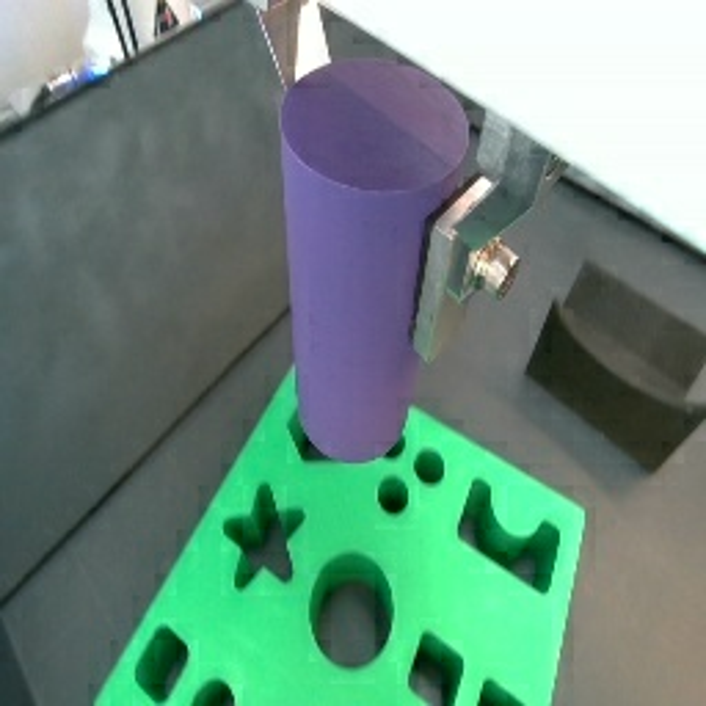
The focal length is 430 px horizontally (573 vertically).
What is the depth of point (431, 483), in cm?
34.3
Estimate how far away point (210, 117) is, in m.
0.398
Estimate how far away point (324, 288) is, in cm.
14.2
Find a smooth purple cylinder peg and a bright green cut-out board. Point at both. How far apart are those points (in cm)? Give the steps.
Smooth purple cylinder peg: pixel (365, 263), depth ≈ 13.1 cm
Bright green cut-out board: pixel (290, 594), depth ≈ 27.4 cm
Difference across the image ≈ 14.1 cm
Depth difference = 27.4 − 13.1 = 14.3 cm
Total distance = √(difference across the image² + depth difference²) = √(14.1² + 14.3²) = 20.1 cm
